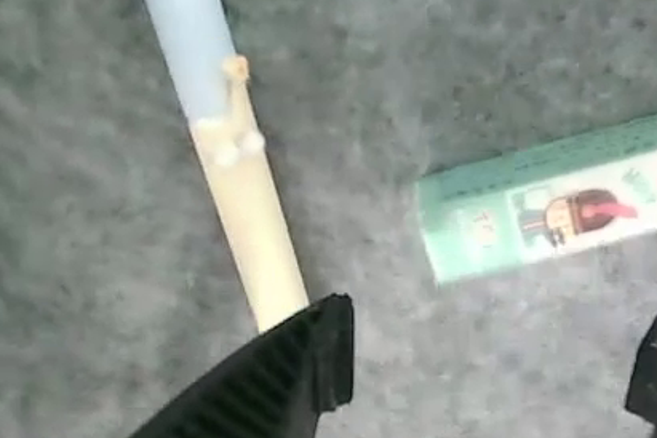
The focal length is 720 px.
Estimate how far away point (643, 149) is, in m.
0.135
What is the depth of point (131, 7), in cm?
13.4
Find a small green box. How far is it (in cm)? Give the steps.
Pixel: (646, 175)
Edges: (567, 139), (596, 246)
Apparent size = sqrt((596 - 567)^2 + (246 - 139)^2) = 111 px
True size: about 2.2 cm
Distance = focal length * true size / apparent size = 720 * 2.2 / 111 = 14.3 cm
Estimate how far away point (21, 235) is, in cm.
15.5
